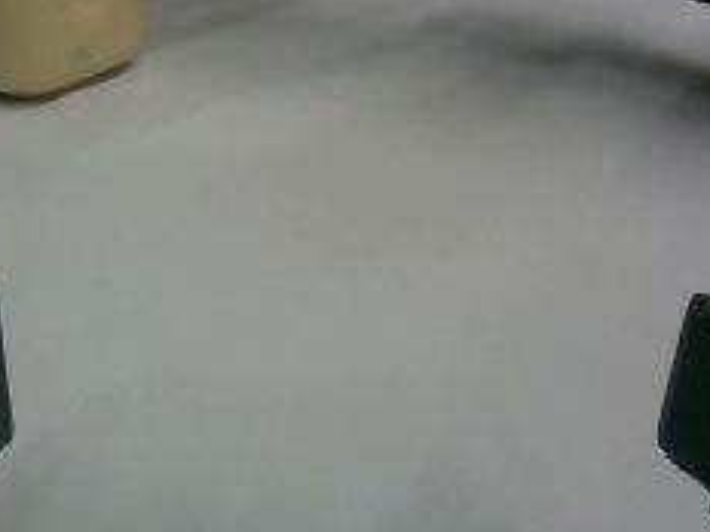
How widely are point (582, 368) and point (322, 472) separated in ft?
0.297

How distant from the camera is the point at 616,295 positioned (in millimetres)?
239

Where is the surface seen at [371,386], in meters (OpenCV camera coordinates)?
(0.004, 0.034, 0.185)

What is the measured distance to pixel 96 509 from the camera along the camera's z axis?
0.141 m

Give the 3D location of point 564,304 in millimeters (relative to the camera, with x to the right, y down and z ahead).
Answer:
(68, 13, 229)

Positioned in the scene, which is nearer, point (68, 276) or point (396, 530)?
point (396, 530)

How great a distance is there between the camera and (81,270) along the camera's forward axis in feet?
0.649

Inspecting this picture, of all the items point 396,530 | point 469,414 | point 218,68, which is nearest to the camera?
point 396,530

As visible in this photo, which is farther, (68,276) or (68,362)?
(68,276)

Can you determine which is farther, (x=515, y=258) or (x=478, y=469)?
(x=515, y=258)

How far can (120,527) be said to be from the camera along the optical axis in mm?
139

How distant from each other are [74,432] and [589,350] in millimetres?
153

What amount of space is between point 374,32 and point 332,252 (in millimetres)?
214

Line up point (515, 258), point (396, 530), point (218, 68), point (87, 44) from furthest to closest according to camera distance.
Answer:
1. point (218, 68)
2. point (87, 44)
3. point (515, 258)
4. point (396, 530)

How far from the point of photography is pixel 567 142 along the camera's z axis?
1.065ft

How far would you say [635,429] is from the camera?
19.2 centimetres

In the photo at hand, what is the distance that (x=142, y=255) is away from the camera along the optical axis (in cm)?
20.9

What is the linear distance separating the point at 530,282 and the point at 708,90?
24.4cm

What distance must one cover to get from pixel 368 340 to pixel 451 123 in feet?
0.511

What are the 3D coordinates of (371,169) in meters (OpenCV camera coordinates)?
(0.006, -0.039, 0.276)

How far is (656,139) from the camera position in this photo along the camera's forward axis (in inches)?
13.46

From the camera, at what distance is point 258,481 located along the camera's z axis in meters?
0.155

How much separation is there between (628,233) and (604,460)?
11.6 cm
